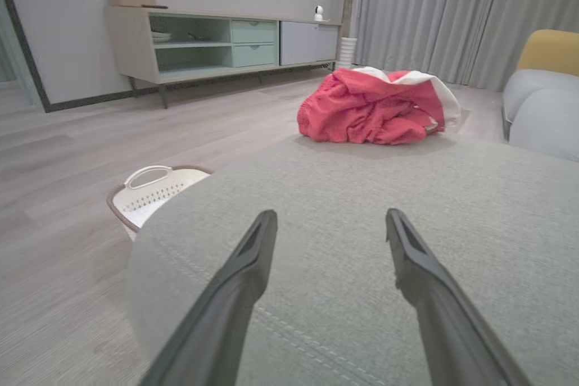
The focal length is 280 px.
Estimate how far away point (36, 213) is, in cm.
76.4
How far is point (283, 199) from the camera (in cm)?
27.9
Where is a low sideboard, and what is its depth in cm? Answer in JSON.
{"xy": [217, 43], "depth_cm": 176.2}
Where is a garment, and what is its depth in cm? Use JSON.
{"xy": [372, 105], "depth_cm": 39.8}
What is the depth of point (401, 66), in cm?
359.3
